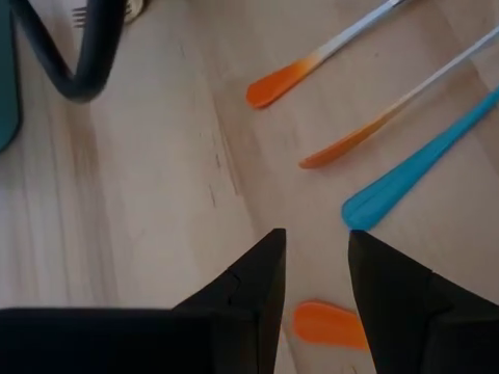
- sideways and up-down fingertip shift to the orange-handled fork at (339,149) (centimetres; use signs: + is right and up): (1.4, 1.6)
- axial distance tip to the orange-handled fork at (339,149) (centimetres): 7.5
